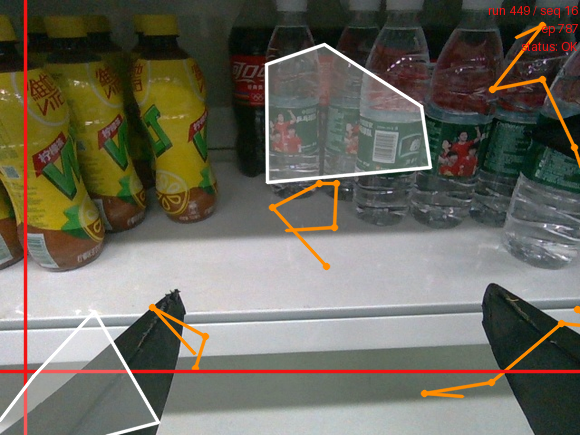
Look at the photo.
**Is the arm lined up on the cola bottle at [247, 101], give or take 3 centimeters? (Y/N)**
N

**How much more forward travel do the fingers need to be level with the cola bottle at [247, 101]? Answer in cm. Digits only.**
39.3

